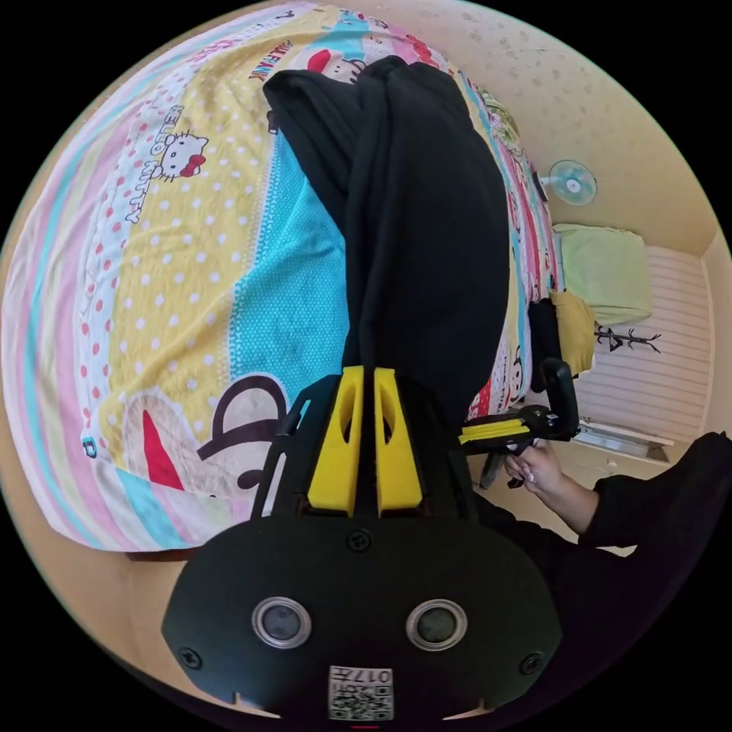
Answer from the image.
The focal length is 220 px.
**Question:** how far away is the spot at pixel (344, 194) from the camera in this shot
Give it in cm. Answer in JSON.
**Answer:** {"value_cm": 14.9}

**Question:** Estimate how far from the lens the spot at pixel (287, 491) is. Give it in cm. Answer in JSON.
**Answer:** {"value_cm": 6.2}

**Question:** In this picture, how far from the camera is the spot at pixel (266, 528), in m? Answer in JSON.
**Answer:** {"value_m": 0.046}

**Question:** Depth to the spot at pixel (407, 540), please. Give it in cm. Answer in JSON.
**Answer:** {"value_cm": 4.5}

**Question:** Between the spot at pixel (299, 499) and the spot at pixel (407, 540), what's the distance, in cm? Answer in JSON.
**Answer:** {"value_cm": 3.6}

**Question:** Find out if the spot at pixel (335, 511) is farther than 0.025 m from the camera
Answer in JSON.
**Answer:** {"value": true}

